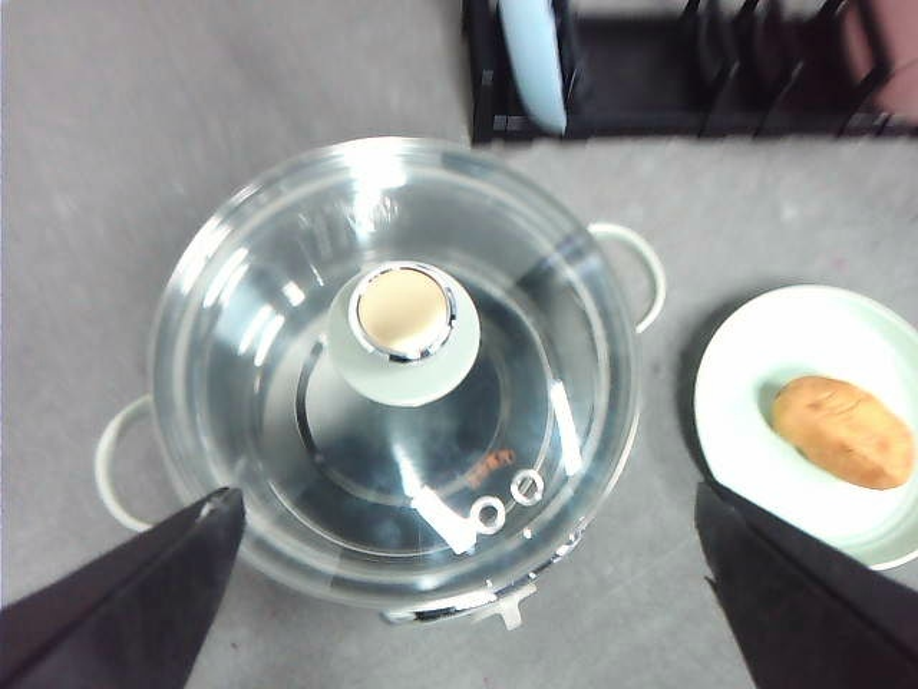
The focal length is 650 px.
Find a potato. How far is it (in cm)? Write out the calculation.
Pixel: (842, 429)
Endpoints: (824, 469), (867, 393)
Span in pixels = √((867 − 824)² + (469 − 393)²) = 87 px
True span ≈ 5.9 cm
Depth = focal length × true span ÷ span in pixels = 650 × 5.9 ÷ 87 = 44.1 cm
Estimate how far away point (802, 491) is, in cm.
46.8
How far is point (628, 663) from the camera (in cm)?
42.4
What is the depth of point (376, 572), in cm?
30.8
